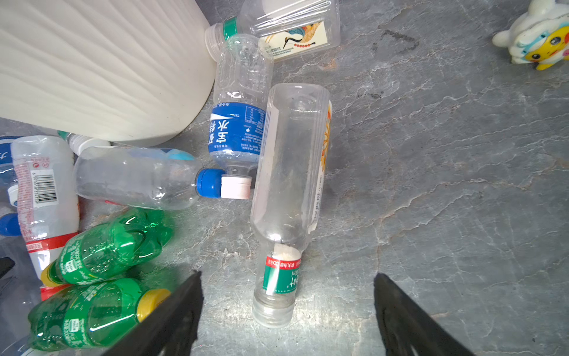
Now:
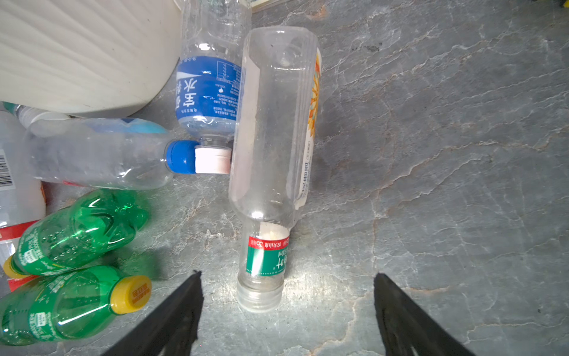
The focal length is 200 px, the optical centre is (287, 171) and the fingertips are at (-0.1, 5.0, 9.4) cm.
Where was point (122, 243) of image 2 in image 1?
[150, 257]
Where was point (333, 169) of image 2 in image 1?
[341, 198]
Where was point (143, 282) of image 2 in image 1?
[166, 295]
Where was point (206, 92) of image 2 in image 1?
[235, 131]
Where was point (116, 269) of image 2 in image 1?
[138, 282]
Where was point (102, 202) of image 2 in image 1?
[136, 220]
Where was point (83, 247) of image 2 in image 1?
[117, 260]
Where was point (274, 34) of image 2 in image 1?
[294, 89]
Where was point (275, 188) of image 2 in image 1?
[288, 213]
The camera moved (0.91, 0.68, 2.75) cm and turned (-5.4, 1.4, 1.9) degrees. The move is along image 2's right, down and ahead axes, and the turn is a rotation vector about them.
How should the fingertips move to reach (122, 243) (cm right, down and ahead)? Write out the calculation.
Match in image 1: (150, 257)
Lens distortion: small
With the camera's turn undone = (150, 257) rotated by (5.4, -1.4, -1.9) degrees = (150, 241)
Disparity in x = 150 - 122 = 28 px
Pixels from centre = 150 - 287 = -137 px
Depth = (focal length * move right - pixels from centre * move ahead) / disparity = (200 * 0.91 - (-137) * 2.75) / 28 = (182 - (-376.75)) / 28 = 558.75 / 28 = 20.0 cm
Right of the camera: about -16.6 cm
Down from the camera: about 6.8 cm
From the fingertips = (right, down, depth) - fingertips = (-16.6, 6.8, 20.0) - (-0.1, 5.0, 9.4) = (-16.5, 1.8, 10.6) cm
Between the fingers? no
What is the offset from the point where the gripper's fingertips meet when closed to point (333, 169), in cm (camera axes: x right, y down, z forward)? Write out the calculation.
Match in image 1: (341, 198)
Lens distortion: small
With the camera's turn undone = (341, 198) rotated by (5.4, -1.4, -1.9) degrees = (336, 177)
Disparity in y = 177 - 169 = 8 px, too small to triangulate
Depth by eye: about 19.4 cm
Right of the camera = (x - centre x) * depth / focal length = (333 - 287) * 19.4 / 200 = 4.5 cm
Down from the camera = (y - centre y) * depth / focal length = (169 - 171) * 19.4 / 200 = -0.2 cm
From the fingertips = (right, down, depth) - fingertips = (4.5, -0.2, 19.4) - (-0.1, 5.0, 9.4) = (4.6, -5.2, 10.0) cm
Between the fingers? no
